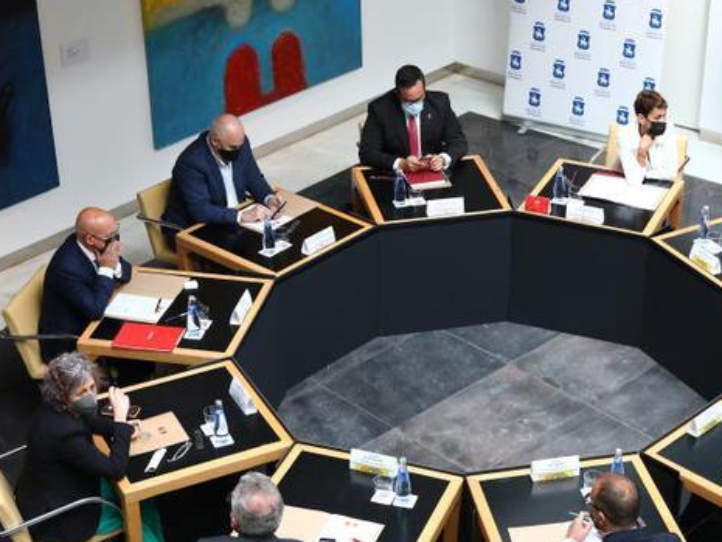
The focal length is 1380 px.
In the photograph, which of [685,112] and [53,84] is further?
[685,112]

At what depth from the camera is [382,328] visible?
8231 millimetres

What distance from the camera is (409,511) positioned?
18.5ft

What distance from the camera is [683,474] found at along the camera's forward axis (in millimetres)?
5777

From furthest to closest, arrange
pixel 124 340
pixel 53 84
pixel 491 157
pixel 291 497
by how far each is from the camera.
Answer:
pixel 491 157 > pixel 53 84 > pixel 124 340 > pixel 291 497

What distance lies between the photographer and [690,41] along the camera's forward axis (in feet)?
34.3

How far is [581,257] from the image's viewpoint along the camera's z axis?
793cm

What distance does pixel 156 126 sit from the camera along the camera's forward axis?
9549 millimetres

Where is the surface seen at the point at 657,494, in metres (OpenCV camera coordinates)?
(1.24, 0.94, 5.70)

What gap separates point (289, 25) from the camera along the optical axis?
10277 mm

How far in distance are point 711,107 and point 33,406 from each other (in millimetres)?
5702

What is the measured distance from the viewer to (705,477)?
5.75 metres

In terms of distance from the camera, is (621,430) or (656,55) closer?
(621,430)

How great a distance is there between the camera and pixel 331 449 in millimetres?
5988

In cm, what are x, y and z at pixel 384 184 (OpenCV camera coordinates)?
(14, -52, 828)

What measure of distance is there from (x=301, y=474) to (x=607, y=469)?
4.28 feet

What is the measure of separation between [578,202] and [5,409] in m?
3.40

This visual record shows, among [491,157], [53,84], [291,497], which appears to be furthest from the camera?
[491,157]

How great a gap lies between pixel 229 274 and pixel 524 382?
69.9 inches

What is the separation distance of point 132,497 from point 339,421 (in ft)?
6.26

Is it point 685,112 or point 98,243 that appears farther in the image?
point 685,112

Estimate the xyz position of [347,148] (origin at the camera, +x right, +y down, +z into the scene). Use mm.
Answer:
(-104, -941, 10677)

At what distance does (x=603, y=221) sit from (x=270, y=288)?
198 centimetres
